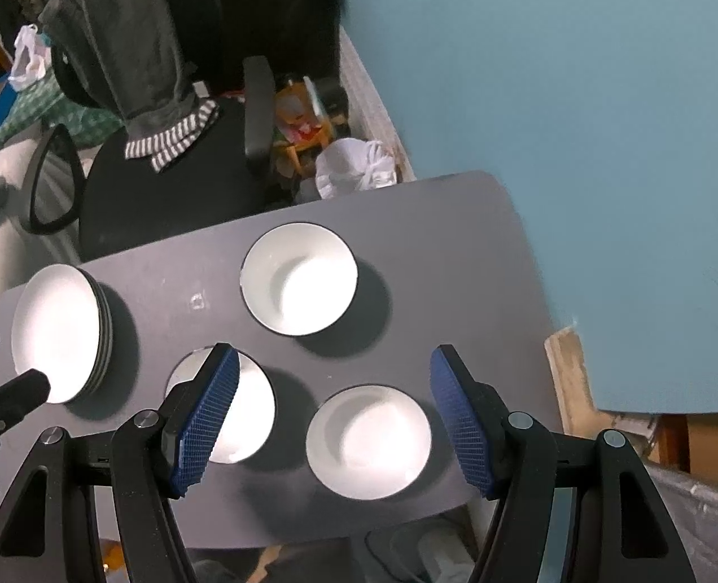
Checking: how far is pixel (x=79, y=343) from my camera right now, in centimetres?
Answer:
Pixel (x=79, y=343) sits about 30.6 centimetres away.
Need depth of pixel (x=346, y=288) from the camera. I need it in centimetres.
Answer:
The camera is 31.0 centimetres from pixel (x=346, y=288).
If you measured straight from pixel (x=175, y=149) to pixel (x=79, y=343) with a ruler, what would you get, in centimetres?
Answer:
About 48.2 centimetres, straight-line.
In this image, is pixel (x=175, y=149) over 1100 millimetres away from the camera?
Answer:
no
